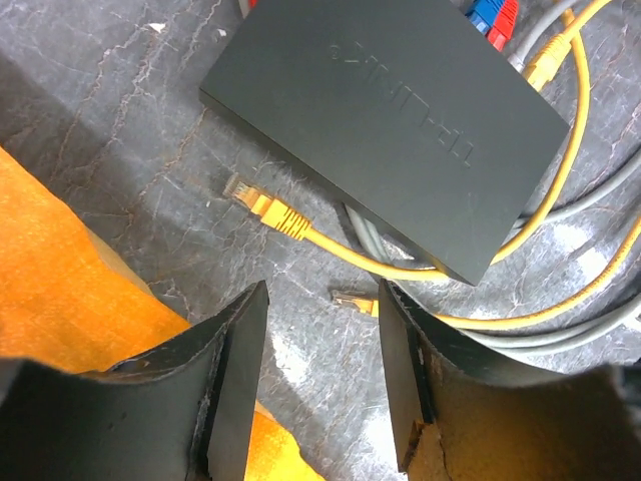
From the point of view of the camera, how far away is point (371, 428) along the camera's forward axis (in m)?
0.248

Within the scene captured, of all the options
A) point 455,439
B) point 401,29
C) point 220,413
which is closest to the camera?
point 455,439

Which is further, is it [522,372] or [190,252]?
[190,252]

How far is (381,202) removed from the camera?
0.587 ft

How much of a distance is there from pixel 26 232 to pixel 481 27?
21.1 centimetres

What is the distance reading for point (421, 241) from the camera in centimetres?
18.8

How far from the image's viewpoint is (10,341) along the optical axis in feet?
0.366

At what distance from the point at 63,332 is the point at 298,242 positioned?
11.8 centimetres

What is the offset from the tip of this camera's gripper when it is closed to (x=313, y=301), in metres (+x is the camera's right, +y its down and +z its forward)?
(-0.005, 0.015, 0.074)

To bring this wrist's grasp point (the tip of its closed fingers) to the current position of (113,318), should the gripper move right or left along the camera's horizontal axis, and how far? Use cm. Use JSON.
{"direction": "left", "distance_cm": 7.2}

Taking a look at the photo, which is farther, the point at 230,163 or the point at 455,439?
the point at 230,163

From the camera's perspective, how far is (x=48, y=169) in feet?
0.594

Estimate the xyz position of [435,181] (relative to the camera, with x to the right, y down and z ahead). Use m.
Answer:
(0.051, -0.028, 0.185)

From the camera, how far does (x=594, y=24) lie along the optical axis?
0.232m

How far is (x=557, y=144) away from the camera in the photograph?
20.3 centimetres

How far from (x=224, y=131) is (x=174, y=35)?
49 millimetres

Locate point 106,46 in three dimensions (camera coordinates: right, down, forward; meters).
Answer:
(-0.100, -0.089, 0.178)

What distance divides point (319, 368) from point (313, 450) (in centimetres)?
5.5

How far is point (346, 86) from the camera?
166 millimetres

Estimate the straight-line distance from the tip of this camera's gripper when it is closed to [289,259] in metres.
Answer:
0.069

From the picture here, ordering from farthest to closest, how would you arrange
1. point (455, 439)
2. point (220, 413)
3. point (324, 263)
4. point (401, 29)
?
point (324, 263) → point (401, 29) → point (220, 413) → point (455, 439)

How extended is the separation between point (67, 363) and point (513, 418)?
125mm

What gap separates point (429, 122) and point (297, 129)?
0.061 m

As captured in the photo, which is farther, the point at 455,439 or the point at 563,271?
the point at 563,271

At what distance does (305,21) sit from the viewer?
158mm

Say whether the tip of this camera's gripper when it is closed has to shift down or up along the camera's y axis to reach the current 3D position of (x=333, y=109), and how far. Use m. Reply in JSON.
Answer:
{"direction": "up", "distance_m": 0.075}

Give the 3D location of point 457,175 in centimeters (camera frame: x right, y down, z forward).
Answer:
(6.3, -3.2, 18.8)
